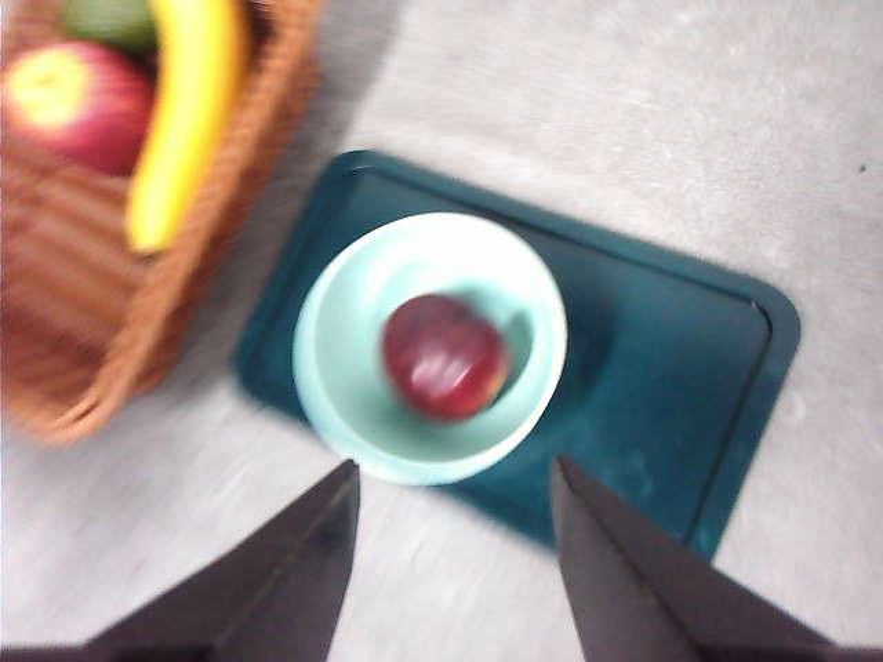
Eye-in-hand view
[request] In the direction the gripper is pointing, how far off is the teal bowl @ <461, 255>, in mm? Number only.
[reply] 199
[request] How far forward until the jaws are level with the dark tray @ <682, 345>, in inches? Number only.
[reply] 7.0
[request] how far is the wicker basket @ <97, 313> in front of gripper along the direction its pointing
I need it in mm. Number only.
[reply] 253
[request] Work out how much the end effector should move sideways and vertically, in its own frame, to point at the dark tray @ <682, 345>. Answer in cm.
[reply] right by 11.2 and down by 4.6
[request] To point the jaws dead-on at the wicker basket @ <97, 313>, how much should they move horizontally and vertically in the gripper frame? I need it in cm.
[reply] left by 21.5 and down by 5.6
